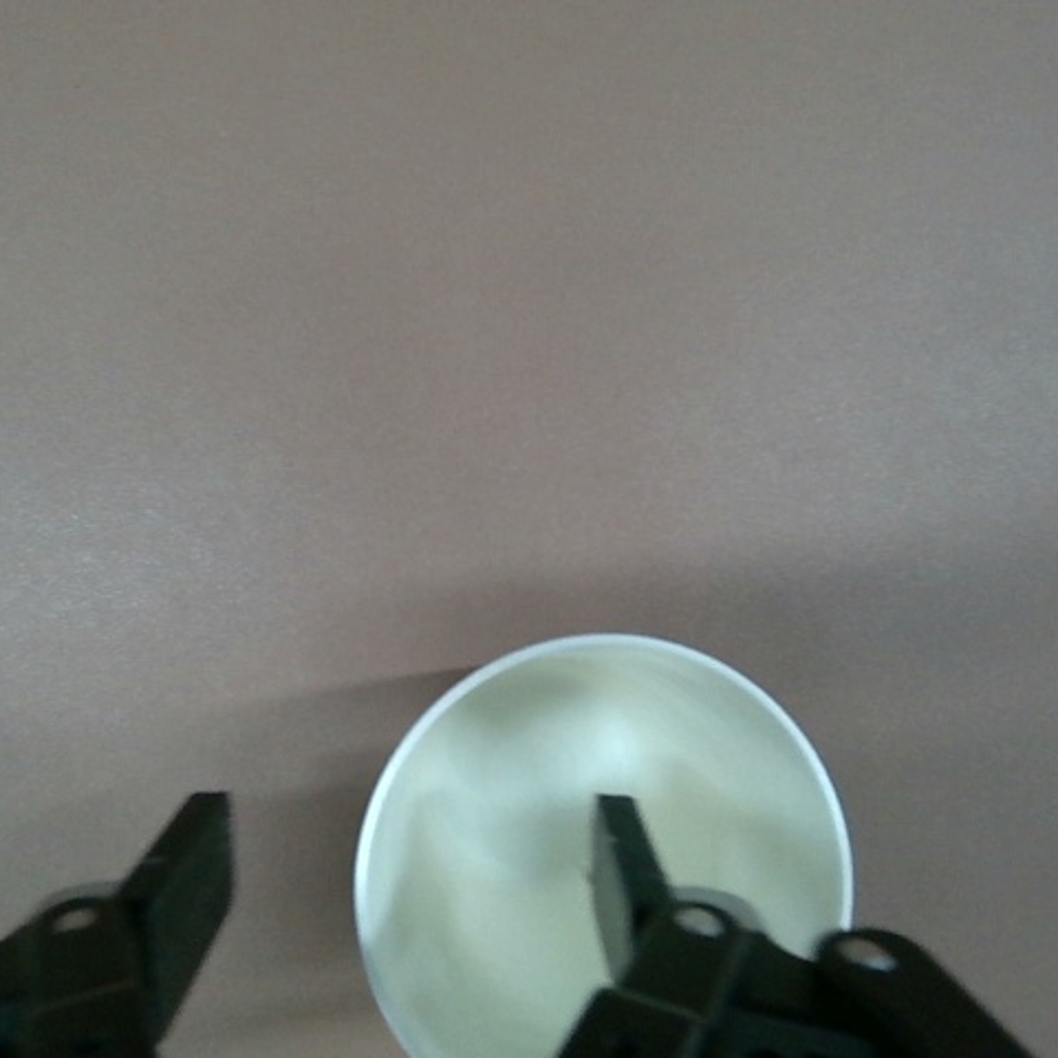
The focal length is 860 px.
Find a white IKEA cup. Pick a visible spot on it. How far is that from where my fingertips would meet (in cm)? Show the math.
Where the fingertips would meet: pixel (409, 861), depth ≈ 16.4 cm
White IKEA cup: pixel (472, 898), depth ≈ 19.5 cm
Forward = object depth - fingertip depth = 19.5 - 16.4 = 3.1 cm
Right of the fingertips ≈ 1.3 cm
Down from the fingertips ≈ 2.0 cm
Distance = √(forward² + right² + down²) = √(3.1² + 1.3² + 2.0²) = 3.9 cm
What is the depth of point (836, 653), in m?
0.221
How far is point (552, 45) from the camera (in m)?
0.227
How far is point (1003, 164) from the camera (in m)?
0.233
